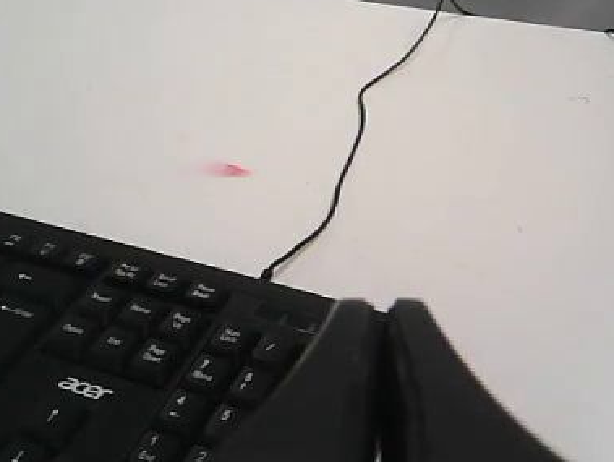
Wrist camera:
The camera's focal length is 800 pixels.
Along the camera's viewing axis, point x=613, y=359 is 14.1in out.
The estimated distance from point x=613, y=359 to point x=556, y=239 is 3.4in.
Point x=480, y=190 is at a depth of 18.3in.
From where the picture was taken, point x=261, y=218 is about 17.5in away.
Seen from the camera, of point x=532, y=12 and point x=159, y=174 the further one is point x=532, y=12.
